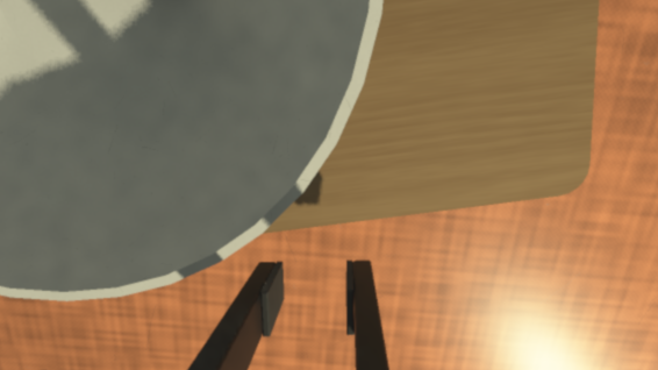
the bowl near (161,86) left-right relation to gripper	left
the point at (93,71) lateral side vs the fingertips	left
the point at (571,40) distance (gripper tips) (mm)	124
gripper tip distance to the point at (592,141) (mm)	117
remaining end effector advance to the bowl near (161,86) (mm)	6
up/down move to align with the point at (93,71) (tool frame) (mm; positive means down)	-74
